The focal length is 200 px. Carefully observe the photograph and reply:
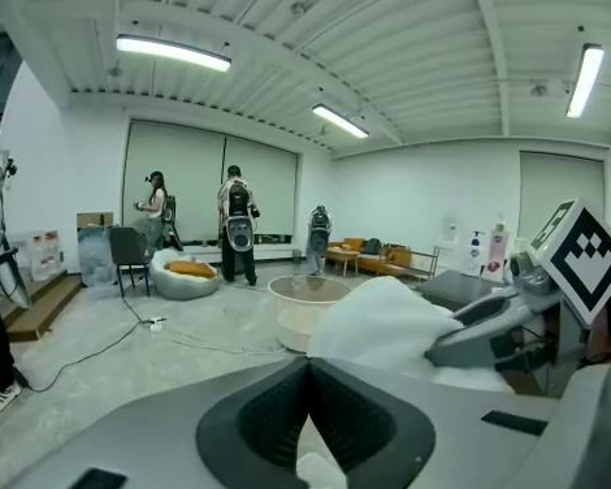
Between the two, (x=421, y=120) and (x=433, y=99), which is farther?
(x=421, y=120)

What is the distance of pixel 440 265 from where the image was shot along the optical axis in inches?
126.32

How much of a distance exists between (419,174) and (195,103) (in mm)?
4320

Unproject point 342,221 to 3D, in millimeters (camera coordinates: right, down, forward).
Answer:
(934, -584, 4943)

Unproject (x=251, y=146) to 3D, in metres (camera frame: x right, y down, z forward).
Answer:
(-1.134, -2.100, 3.936)

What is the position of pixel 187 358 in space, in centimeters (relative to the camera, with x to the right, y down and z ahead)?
(-78.3, 73.8, 105.8)

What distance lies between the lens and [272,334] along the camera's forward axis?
1480 mm

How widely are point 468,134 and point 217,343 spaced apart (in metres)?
4.57

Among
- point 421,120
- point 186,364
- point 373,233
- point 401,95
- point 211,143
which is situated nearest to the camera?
point 186,364

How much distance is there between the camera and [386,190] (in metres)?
4.05

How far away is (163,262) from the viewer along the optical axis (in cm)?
205.9

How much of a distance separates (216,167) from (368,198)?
328.9cm

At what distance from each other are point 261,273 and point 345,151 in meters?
3.60

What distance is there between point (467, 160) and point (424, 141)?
0.87 meters

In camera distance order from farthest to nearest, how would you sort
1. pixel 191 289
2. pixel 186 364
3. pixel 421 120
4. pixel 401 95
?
pixel 421 120 > pixel 401 95 > pixel 191 289 > pixel 186 364

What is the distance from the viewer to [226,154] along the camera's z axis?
3.64 m

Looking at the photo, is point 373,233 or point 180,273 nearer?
point 180,273

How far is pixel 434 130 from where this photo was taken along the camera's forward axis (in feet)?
10.06

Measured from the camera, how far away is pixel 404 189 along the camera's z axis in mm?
3752

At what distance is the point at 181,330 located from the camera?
1361 mm

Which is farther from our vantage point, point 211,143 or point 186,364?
point 211,143

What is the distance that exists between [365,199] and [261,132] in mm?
2700

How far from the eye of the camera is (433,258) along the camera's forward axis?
2.32m
